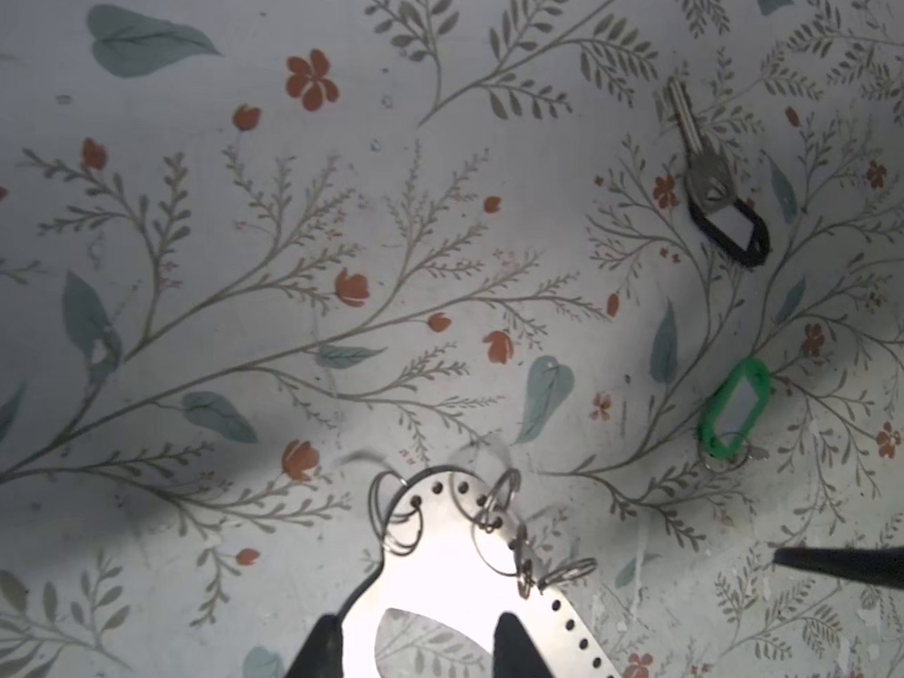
Toward the metal plate at (x=439, y=583): must the small silver key shift left or right in the frame? Format: JSON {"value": "left"}
As seen in this image, should the gripper go down or up to line up with the small silver key? Format: JSON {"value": "up"}
To get to the small silver key, what vertical direction in the photo does the metal plate at (x=439, y=583) need to move in? Format: JSON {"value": "up"}
